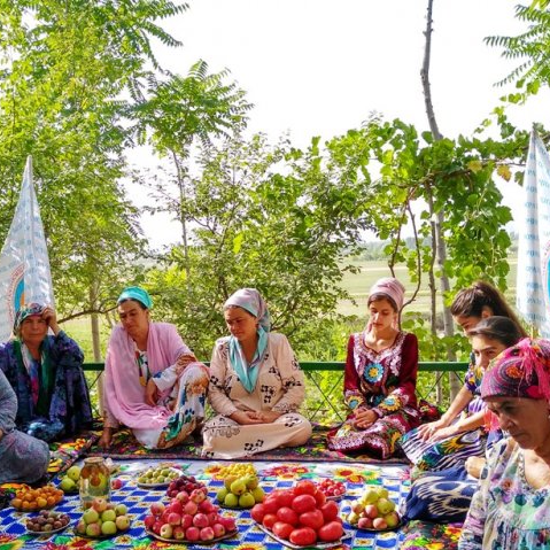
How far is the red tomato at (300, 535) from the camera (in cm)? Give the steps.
Endpoints: (288, 536), (317, 536)
Physical size ≈ 14.2 cm
Apparent size = 317 − 288 = 29 px
Focal length ≈ 720 px
Depth = focal length × physical size ÷ apparent size = 720 × 14.2 ÷ 29 = 352.6 cm
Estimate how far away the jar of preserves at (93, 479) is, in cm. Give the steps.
Endpoints: (89, 457), (89, 507)
Physical size ≈ 29.3 cm
Apparent size = 507 − 457 = 50 px
Depth = focal length × physical size ÷ apparent size = 720 × 29.3 ÷ 50 = 421.9 cm
